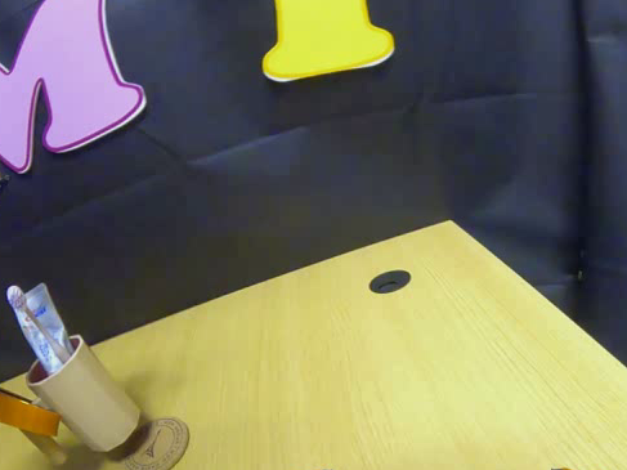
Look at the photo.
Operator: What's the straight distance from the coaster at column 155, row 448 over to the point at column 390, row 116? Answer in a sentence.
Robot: It's about 54.4 cm.
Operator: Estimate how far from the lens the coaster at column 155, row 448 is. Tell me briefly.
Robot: Depth: 35.6 cm.
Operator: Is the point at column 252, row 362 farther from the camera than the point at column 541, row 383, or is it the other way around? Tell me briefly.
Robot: Farther: the point at column 252, row 362
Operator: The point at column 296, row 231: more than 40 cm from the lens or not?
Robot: Yes.
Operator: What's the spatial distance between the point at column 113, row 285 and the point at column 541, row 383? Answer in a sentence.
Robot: I get 61.9 cm.
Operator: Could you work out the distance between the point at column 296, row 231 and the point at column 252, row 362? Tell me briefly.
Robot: About 24.6 cm, straight-line.
